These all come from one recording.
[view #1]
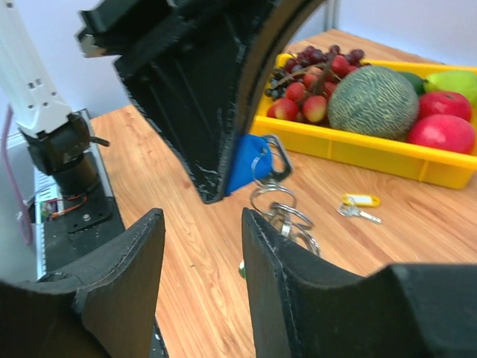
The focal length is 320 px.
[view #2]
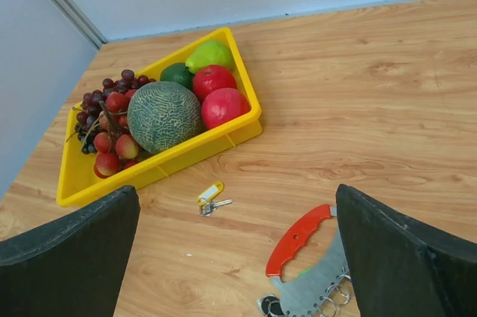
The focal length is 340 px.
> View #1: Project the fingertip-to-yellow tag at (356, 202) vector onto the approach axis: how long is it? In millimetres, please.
169 mm in the pointing direction.
